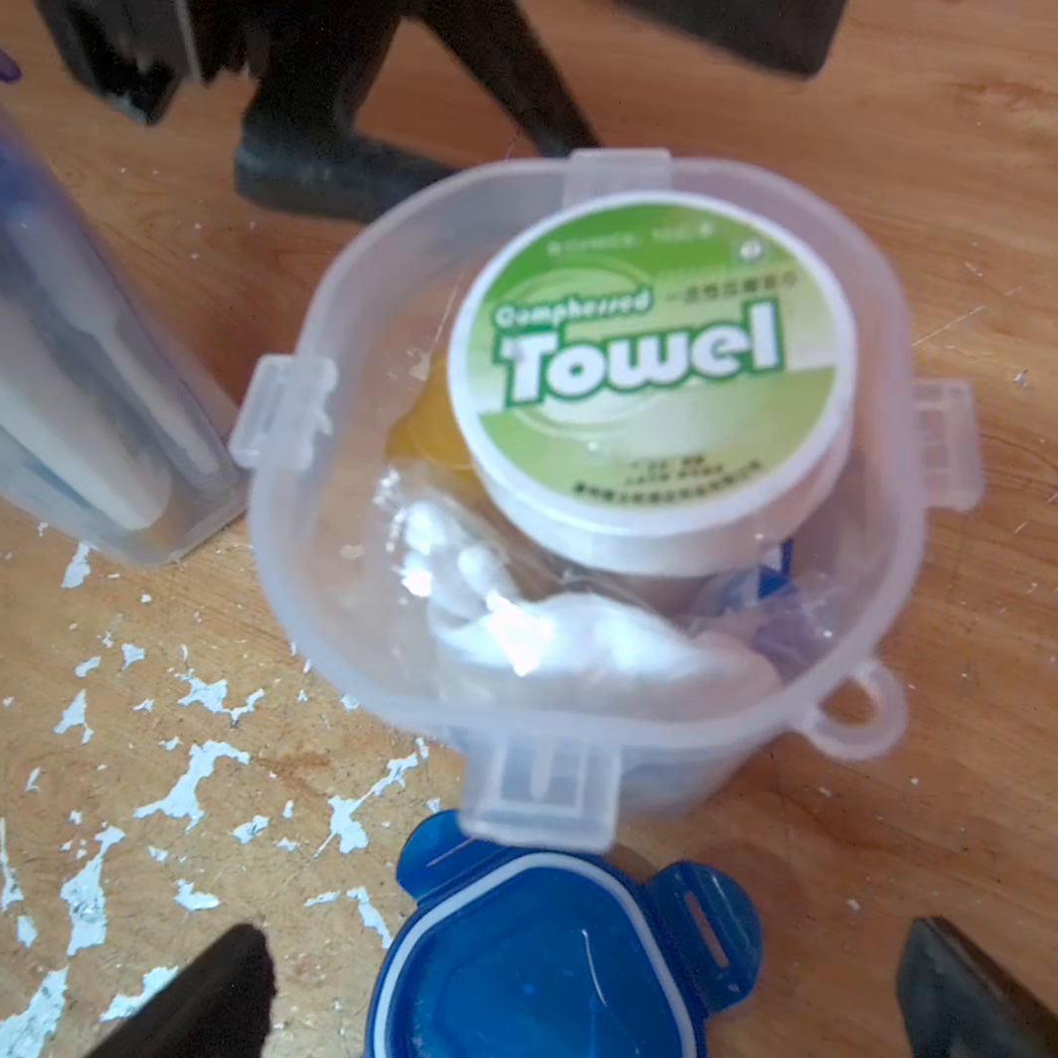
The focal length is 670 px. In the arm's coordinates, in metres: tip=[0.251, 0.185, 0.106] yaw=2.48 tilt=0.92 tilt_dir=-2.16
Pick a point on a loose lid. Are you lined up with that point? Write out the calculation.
Loose lid: at (535, 1036)
Spot straight below the gripper: (621, 944)
Offset right in the picture ≈ -0.021 m
Offset up in the picture ≈ -0.019 m
Picture right, in the arm's axes = (cos(yaw), sin(yaw)) = (cos(2.48), sin(2.48)) = (-0.789, 0.614)
Picture up, in the arm's axes = (-sin(yaw), cos(yaw)) = (-0.614, -0.789)
Move = offset right · picture right + offset up · picture up = -0.021 · (-0.789, 0.614) + (-0.019) · (-0.614, -0.789) = (0.028, 0.002) m
Goal = tip + move = (0.251, 0.185) + (0.028, 0.002) = (0.279, 0.187) m
Length of the move = √(0.028² + 0.002²) = 0.028 m
Lined up (within 0.02 m)? 0.028 ≥ 0.02, so no
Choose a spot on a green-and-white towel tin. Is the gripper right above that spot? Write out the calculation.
Green-and-white towel tin: at (654, 379)
Spot straight below the gripper: (621, 944)
Offset right in the picture ≈ 0.011 m
Offset up in the picture ≈ 0.068 m
Picture right, in the arm's axes = (cos(yaw), sin(yaw)) = (cos(2.48), sin(2.48)) = (-0.789, 0.614)
Picture up, in the arm's axes = (-sin(yaw), cos(yaw)) = (-0.614, -0.789)
Move = offset right · picture right + offset up · picture up = 0.011 · (-0.789, 0.614) + 0.068 · (-0.614, -0.789) = (-0.050, -0.047) m
Goal = tip + move = (0.251, 0.185) + (-0.050, -0.047) = (0.201, 0.138) m
Length of the move = √((-0.050)² + (-0.047)²) = 0.069 m
Lined up (within 0.02 m)? 0.069 ≥ 0.02, so no
